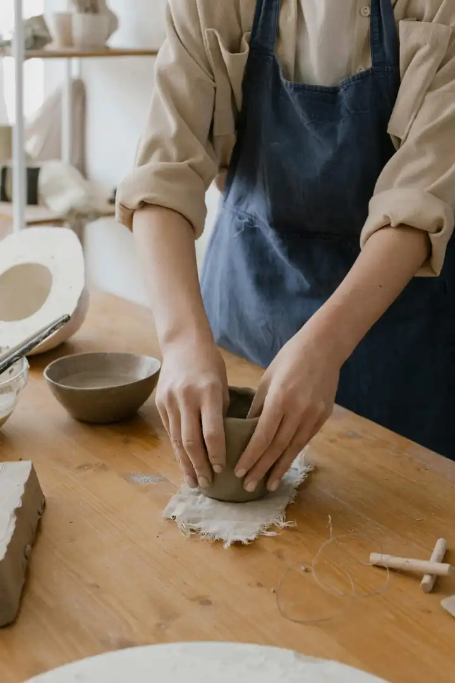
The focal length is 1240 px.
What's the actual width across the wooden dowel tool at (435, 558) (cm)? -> 1 centimeter.
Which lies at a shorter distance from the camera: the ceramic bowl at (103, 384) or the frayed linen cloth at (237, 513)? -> The frayed linen cloth.
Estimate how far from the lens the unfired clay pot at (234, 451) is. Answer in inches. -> 43 inches.
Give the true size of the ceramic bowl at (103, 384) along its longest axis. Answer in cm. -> 11 centimeters.
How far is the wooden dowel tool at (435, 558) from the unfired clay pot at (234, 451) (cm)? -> 20 centimeters.
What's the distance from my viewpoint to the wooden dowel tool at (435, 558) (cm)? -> 104 centimeters.
